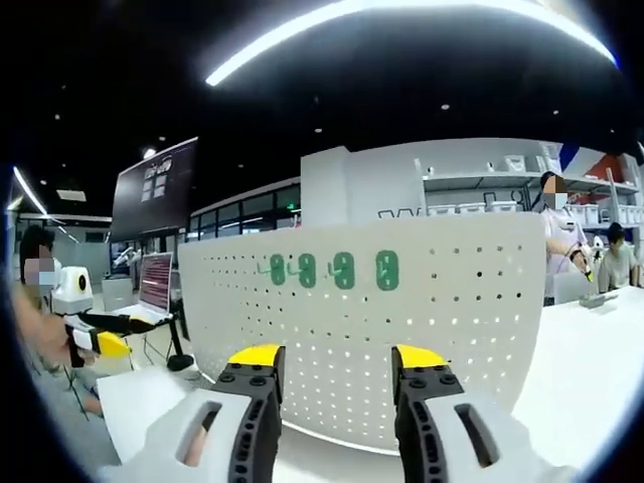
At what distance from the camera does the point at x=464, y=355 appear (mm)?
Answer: 189
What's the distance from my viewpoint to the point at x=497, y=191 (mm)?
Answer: 2103
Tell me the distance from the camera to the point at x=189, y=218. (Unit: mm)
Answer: 593
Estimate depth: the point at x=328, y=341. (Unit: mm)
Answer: 263
